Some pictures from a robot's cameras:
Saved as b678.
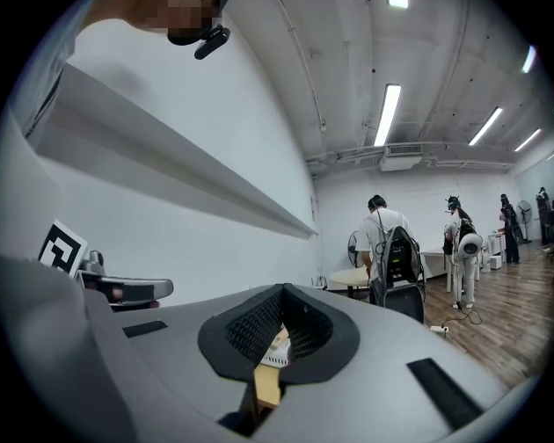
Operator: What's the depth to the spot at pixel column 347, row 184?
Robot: about 3.15 meters
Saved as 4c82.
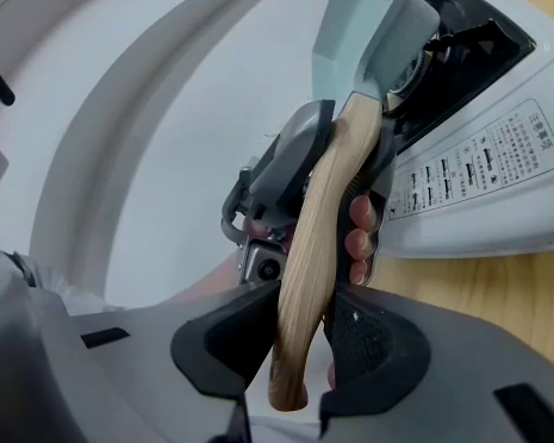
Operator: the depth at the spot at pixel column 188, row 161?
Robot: about 0.45 meters
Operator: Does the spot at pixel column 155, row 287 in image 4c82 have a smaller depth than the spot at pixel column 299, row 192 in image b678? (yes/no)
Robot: yes
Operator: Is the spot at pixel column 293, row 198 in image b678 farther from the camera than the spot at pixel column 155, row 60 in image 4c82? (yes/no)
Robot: yes
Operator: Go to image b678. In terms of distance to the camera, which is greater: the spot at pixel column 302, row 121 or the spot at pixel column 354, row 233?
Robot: the spot at pixel column 354, row 233
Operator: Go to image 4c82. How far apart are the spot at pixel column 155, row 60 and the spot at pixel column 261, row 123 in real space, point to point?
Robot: about 0.49 meters
